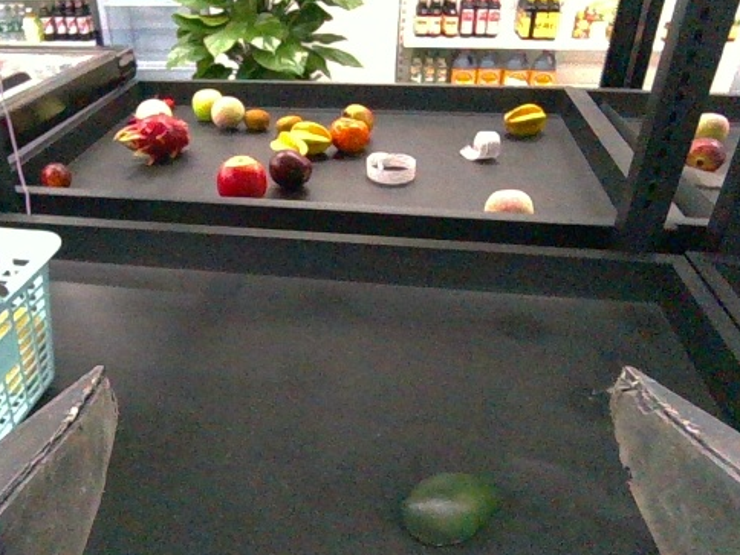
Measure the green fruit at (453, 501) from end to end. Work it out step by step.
Real span ~ 8.2 cm
Opposite edges: (417, 539), (479, 476)
Span in the image = sqrt((479 - 417)**2 + (539 - 476)**2) = 88 px
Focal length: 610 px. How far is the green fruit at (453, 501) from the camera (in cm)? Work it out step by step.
Depth = focal length * real span / span in the image = 610 * 8.2 / 88 = 56.8 cm
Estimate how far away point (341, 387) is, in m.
0.72
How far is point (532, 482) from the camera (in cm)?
59.7
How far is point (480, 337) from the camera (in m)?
0.80
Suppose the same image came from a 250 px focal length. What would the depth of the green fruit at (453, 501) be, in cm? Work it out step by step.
Depth = focal length * real span / span in the image = 250 * 8.2 / 88 = 23.3 cm
